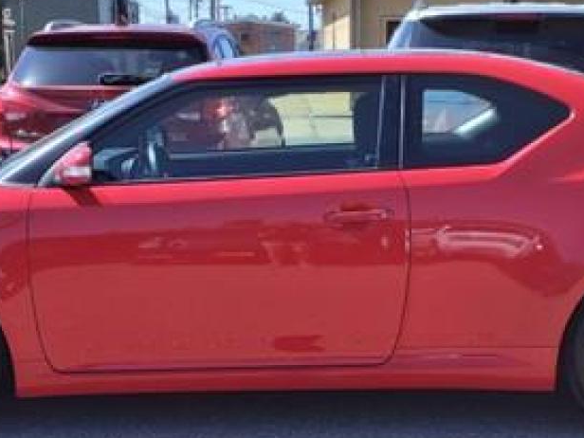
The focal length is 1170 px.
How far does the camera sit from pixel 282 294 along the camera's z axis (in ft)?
14.9

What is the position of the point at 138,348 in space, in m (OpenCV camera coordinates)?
(-0.61, 0.51, 4.60)

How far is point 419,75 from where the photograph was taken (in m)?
4.74

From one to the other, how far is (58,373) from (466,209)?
1739 millimetres

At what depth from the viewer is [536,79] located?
4.74m

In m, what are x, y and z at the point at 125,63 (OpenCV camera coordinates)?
(-1.24, -1.16, 8.86)

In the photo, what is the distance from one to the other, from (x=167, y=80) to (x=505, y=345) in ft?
5.68

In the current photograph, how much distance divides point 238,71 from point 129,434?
1.55m

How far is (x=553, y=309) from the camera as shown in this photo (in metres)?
4.56

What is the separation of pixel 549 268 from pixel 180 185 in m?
1.48

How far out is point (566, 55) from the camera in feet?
27.7

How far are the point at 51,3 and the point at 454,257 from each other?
5526cm

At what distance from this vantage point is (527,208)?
455cm

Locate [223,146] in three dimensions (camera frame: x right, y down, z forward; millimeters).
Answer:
(-277, -289, 4749)

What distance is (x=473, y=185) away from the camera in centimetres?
458

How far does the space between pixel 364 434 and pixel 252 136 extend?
50.9 inches

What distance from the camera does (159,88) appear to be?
479 cm

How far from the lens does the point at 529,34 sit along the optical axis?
850 cm
